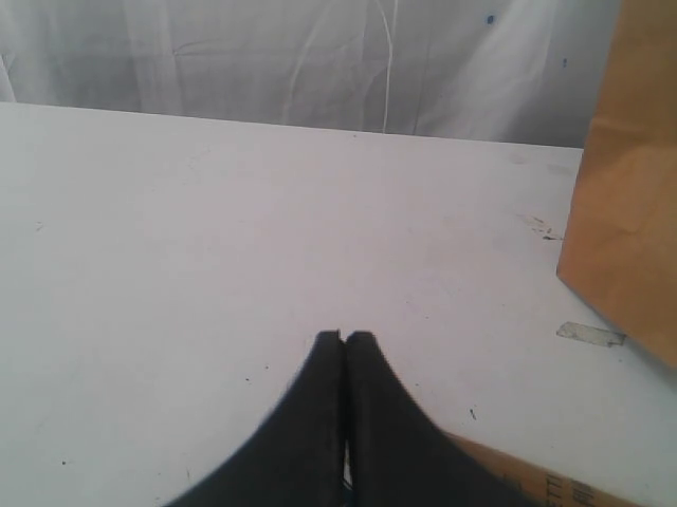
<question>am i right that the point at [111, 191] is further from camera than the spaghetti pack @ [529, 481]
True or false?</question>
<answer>true</answer>
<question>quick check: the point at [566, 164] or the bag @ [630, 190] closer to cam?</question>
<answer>the bag @ [630, 190]</answer>
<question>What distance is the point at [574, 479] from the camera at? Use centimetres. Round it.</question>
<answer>29cm</answer>
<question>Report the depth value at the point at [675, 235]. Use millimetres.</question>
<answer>348mm</answer>
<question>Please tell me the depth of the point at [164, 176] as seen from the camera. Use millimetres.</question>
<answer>562mm</answer>
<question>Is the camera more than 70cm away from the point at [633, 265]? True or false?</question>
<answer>false</answer>
